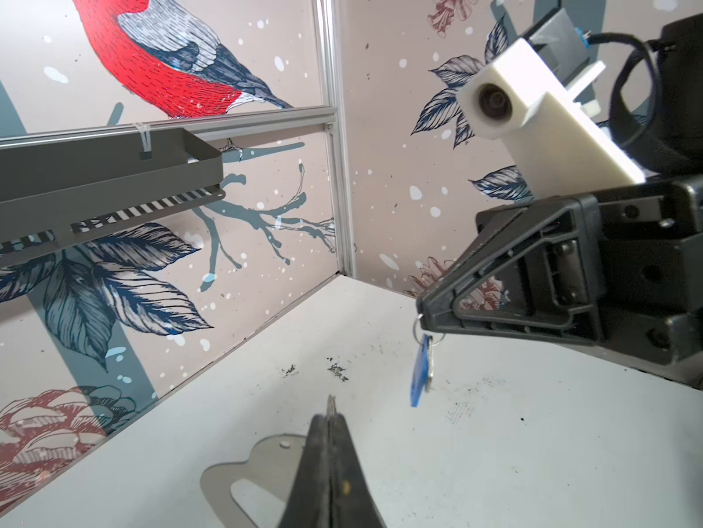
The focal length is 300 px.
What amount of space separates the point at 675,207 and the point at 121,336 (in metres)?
0.645

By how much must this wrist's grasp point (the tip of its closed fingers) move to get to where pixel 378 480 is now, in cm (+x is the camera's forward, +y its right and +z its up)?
(29.8, 4.1, -21.3)

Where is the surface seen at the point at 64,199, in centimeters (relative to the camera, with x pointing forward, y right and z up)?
(26.7, -28.4, 6.0)

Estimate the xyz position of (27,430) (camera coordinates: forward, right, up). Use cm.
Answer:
(39.8, -47.6, -22.9)

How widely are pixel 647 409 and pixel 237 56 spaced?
0.865m

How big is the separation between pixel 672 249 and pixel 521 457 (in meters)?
0.392

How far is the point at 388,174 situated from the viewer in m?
0.734

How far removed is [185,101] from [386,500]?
64.3 cm

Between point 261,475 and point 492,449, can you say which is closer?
point 261,475

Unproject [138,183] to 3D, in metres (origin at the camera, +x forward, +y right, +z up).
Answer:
(0.318, -0.246, 0.087)

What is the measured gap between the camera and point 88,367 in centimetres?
44.7

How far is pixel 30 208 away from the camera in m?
0.249

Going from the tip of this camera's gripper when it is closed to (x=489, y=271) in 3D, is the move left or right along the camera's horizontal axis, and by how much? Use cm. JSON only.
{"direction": "right", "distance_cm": 7.3}

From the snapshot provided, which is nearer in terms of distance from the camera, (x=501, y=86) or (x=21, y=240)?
(x=501, y=86)

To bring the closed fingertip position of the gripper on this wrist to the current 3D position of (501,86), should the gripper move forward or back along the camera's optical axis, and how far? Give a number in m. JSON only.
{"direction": "forward", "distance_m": 0.044}

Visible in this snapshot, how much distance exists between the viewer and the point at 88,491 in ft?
1.263

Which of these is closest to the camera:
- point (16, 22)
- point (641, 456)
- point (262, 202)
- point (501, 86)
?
point (501, 86)

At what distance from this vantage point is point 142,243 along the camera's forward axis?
480mm

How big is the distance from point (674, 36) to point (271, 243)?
0.654 metres

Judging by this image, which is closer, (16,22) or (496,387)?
(16,22)

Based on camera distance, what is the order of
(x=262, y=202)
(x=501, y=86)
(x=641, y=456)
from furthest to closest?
(x=262, y=202), (x=641, y=456), (x=501, y=86)

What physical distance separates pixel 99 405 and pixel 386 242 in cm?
68.6

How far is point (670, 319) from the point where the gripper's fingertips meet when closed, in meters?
0.137

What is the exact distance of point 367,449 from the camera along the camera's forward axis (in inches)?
16.91

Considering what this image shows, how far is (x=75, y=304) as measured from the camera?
0.420 metres

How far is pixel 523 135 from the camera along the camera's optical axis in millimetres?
163

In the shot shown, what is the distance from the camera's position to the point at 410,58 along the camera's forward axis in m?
0.600
